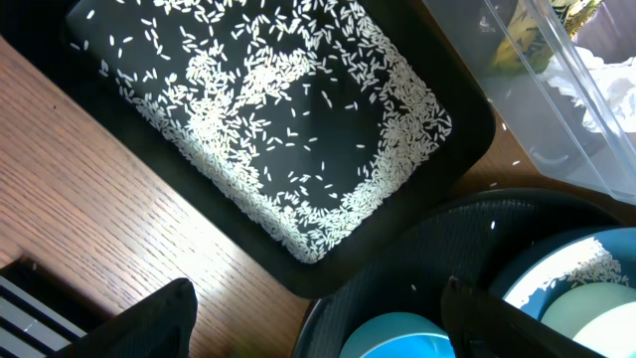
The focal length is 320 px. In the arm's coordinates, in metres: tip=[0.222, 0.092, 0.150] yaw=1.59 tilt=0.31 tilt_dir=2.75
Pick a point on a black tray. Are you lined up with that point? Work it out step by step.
Black tray: pixel (32, 18)
Spot straight below the gripper: (294, 187)
Error right in the picture ~ -0.160 m
Error up in the picture ~ 0.110 m
Picture right, in the arm's axes = (cos(yaw), sin(yaw)) = (cos(1.59), sin(1.59)) = (-0.019, 1.000)
Picture up, in the arm's axes = (-sin(yaw), cos(yaw)) = (-1.000, -0.019)
Move = error right * picture right + error up * picture up = -0.160 * (-0.019, 1.000) + 0.110 * (-1.000, -0.019) = (-0.107, -0.162) m
Goal = tip + move = (0.222, 0.092) + (-0.107, -0.162) = (0.115, -0.070) m
Distance to move = sqrt((-0.107)**2 + (-0.162)**2) = 0.194 m
Lined up (within 0.02 m)? 0.194 >= 0.02, so no
